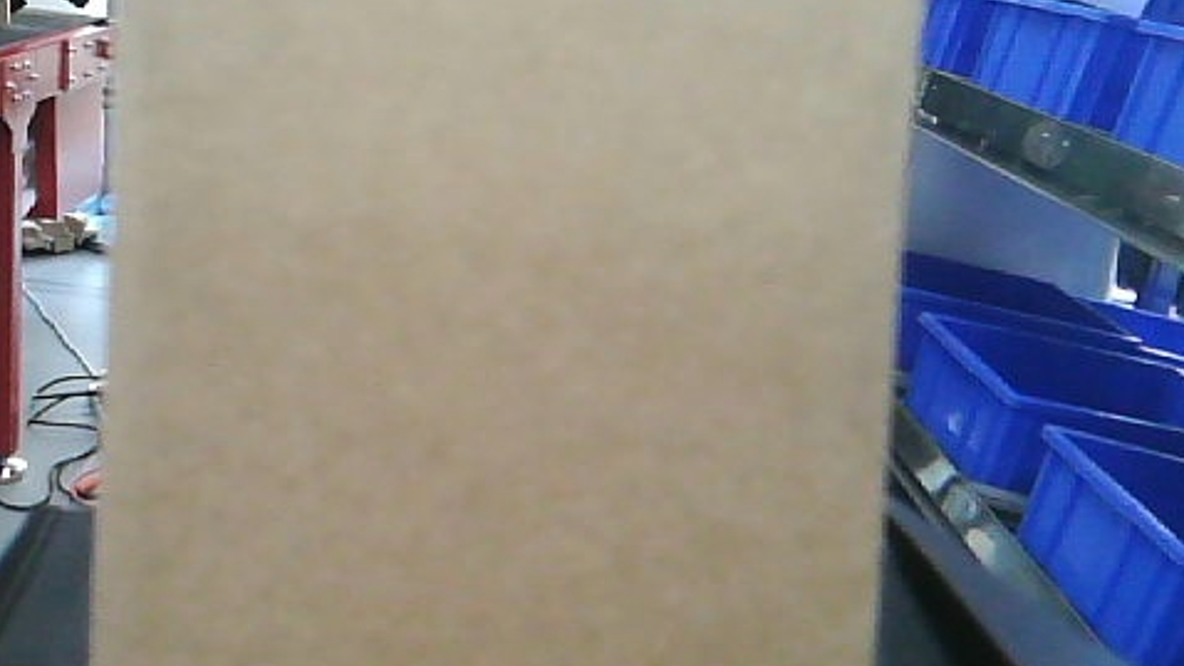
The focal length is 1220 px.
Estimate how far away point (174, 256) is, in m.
0.074
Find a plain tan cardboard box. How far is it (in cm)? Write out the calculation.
Pixel: (521, 25)
Opposite edges: (120, 273), (890, 300)
Span in pixels = sqrt((890 - 120)^2 + (300 - 273)^2) = 770 px
Real span ≈ 4.7 cm
Depth = focal length * real span / span in pixels = 1220 * 4.7 / 770 = 7.4 cm
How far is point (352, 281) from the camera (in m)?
0.074
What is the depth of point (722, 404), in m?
0.074
